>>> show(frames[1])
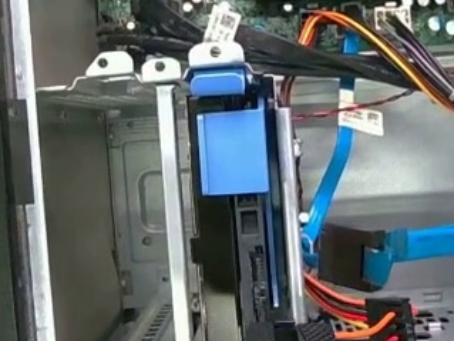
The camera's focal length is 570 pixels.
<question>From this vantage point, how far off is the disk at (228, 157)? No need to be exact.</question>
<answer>179 mm</answer>
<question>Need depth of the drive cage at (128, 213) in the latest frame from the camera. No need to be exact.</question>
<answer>340 mm</answer>
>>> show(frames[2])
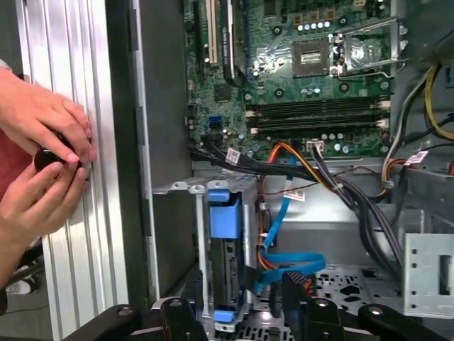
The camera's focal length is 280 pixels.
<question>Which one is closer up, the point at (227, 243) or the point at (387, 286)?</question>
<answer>the point at (227, 243)</answer>
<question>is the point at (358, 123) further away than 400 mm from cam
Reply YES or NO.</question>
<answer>NO</answer>
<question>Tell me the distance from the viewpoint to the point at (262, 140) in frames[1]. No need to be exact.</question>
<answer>178 mm</answer>
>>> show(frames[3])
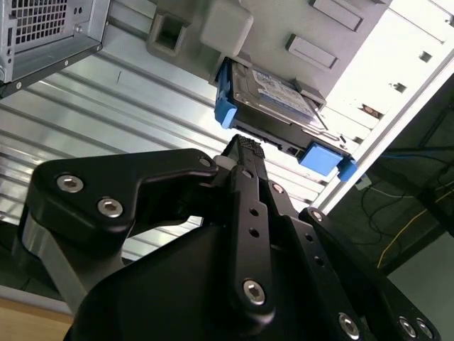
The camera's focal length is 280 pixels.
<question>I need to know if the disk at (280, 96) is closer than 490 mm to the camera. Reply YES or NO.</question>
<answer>YES</answer>
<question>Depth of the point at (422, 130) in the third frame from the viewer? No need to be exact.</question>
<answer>1235 mm</answer>
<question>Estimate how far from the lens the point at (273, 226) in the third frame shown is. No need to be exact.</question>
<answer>107 mm</answer>
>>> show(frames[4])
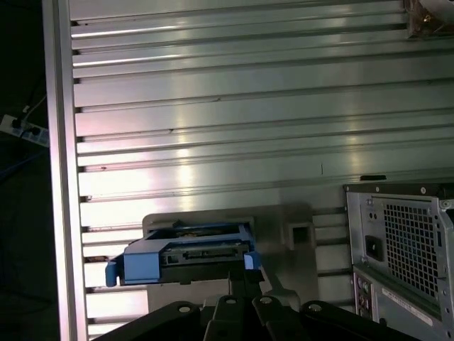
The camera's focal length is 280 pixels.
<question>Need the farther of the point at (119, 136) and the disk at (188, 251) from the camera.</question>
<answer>the point at (119, 136)</answer>
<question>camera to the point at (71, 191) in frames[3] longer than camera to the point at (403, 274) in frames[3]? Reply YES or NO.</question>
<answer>NO</answer>
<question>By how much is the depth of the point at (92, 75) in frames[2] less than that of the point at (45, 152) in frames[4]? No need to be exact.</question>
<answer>786 mm</answer>
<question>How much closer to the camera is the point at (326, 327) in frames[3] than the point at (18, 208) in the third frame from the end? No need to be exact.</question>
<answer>319 mm</answer>
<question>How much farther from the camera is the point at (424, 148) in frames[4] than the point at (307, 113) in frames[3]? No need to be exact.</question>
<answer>122 mm</answer>
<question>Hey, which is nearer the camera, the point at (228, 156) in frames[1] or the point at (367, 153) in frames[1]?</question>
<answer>the point at (228, 156) in frames[1]</answer>
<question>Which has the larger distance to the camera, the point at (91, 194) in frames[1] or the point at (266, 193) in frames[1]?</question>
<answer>the point at (91, 194) in frames[1]</answer>
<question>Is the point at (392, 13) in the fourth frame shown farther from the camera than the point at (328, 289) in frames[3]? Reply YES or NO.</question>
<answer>YES</answer>
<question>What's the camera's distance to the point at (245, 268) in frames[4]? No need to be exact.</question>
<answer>205 mm</answer>
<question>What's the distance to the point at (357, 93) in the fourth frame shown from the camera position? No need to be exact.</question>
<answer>374 mm</answer>
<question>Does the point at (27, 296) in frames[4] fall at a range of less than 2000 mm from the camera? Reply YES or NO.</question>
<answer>YES</answer>
